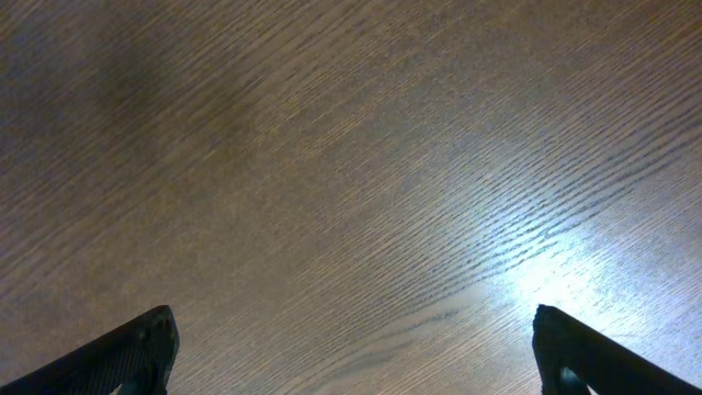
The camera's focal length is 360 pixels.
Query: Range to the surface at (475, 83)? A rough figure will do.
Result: 0.20m from the camera.
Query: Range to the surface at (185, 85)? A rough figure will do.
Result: 0.19m from the camera.
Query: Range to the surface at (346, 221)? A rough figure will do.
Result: 0.21m from the camera.
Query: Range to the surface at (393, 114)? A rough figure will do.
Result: 0.20m from the camera.
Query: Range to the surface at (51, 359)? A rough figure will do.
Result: 0.21m from the camera.
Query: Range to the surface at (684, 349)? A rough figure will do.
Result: 0.25m from the camera.
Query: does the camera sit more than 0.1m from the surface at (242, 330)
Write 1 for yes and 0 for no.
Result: 1
